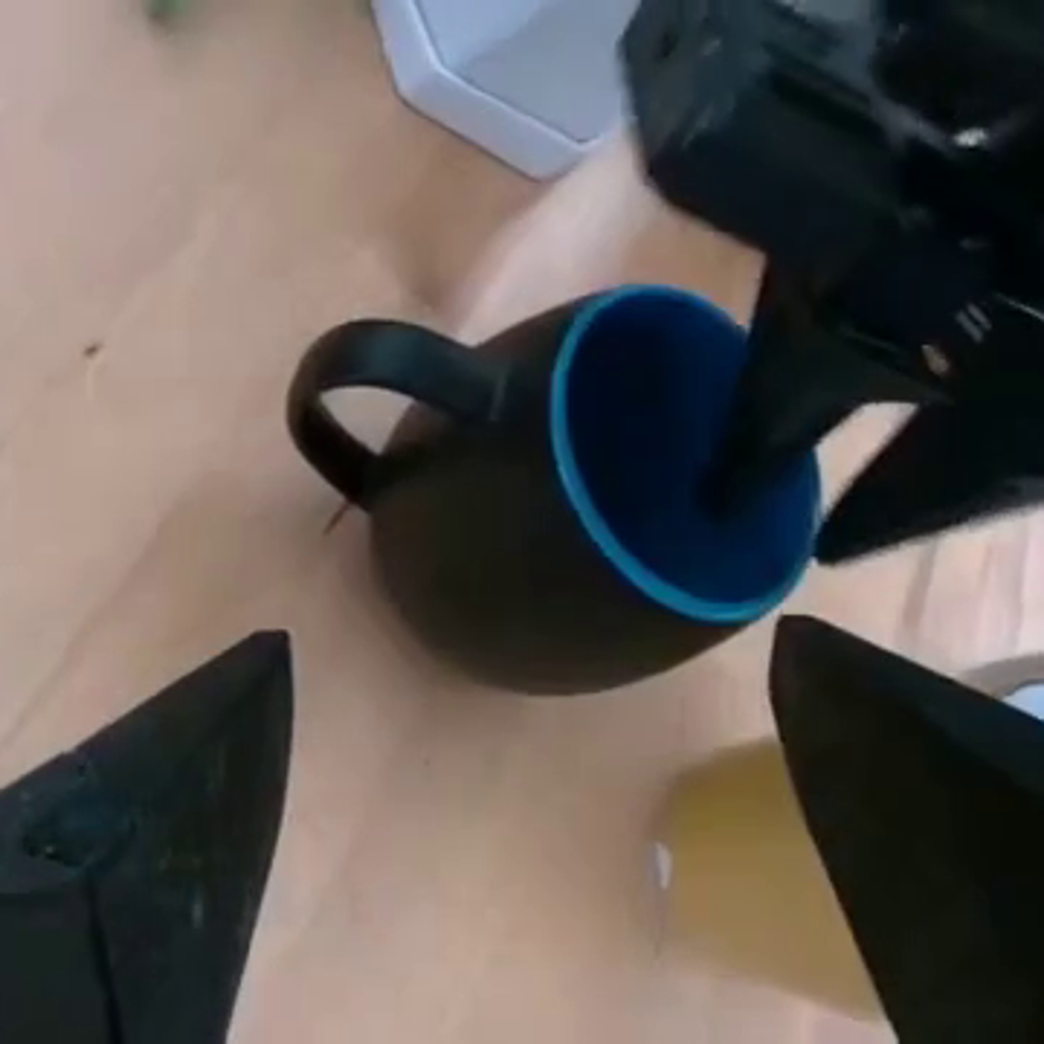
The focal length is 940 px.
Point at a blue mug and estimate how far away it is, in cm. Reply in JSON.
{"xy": [566, 575], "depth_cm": 21.0}
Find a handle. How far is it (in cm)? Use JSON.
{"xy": [381, 352], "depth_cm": 21.1}
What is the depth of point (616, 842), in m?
0.306
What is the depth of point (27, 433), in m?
0.251
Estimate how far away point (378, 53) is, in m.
0.357
